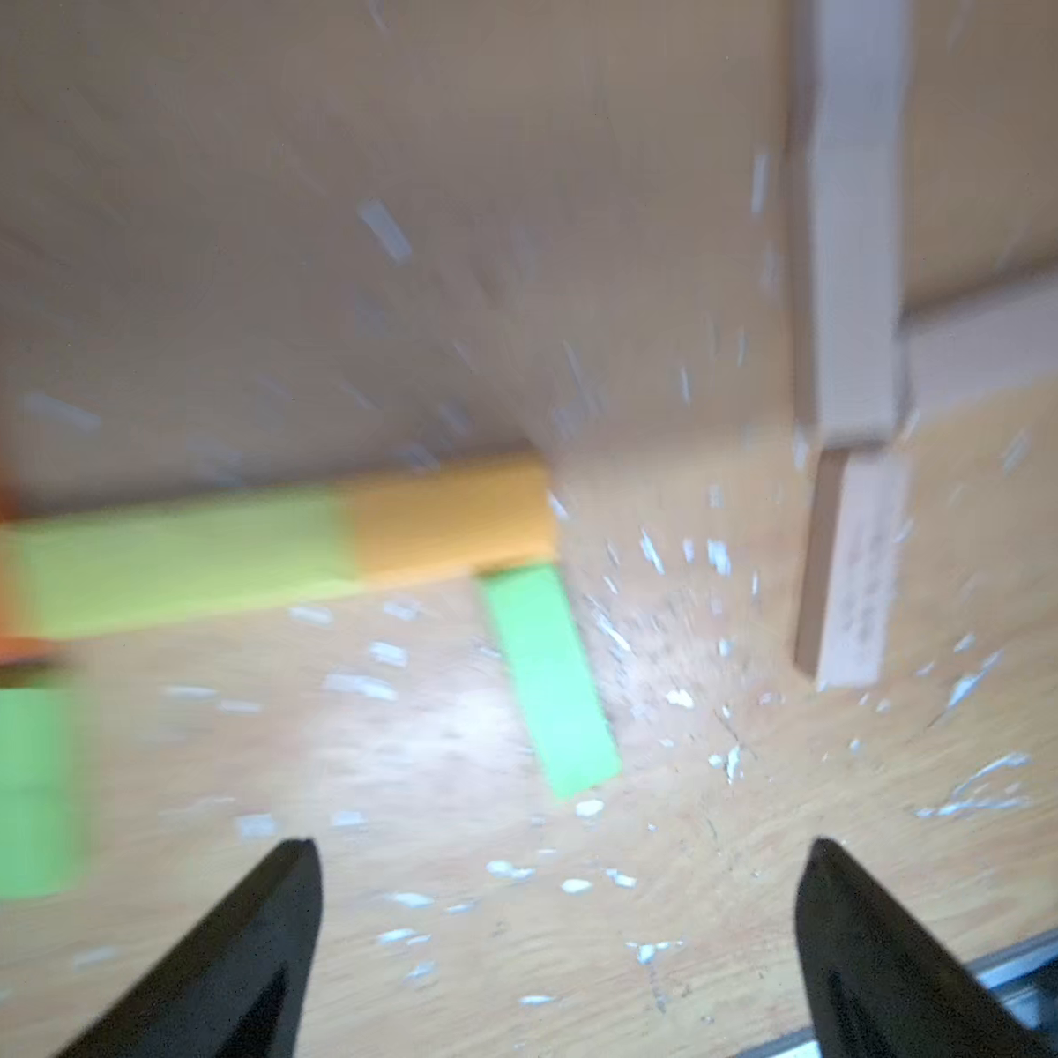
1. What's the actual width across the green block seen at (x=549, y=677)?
2.6 cm
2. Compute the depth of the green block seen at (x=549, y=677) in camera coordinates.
19.5 cm
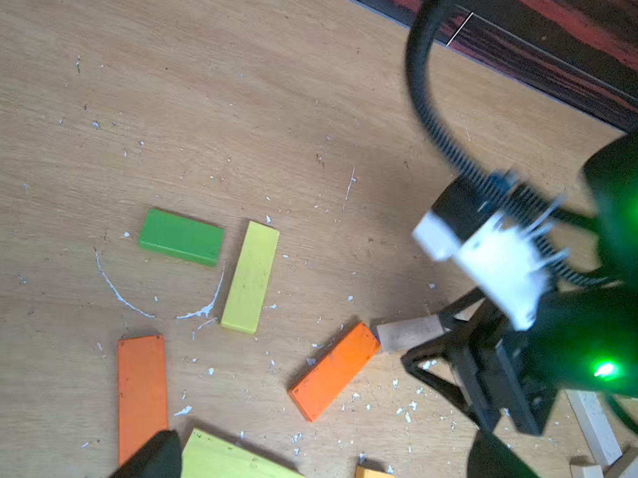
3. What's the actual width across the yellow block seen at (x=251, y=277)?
3.0 cm
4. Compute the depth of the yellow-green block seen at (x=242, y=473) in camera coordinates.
22.9 cm
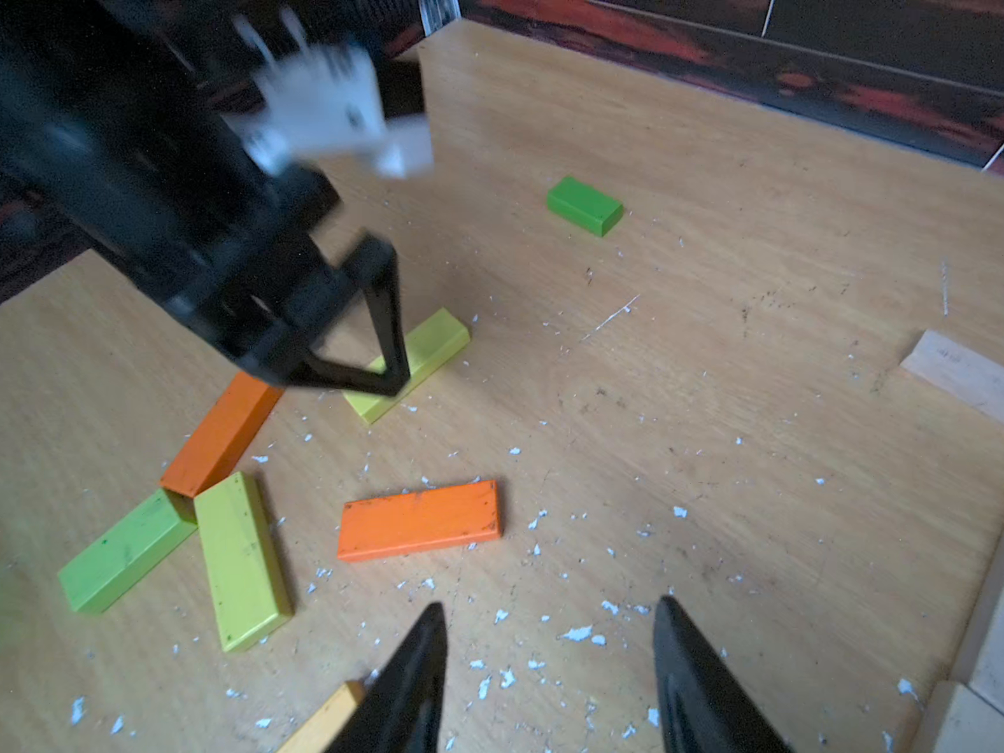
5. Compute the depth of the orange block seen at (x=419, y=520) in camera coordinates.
23.9 cm
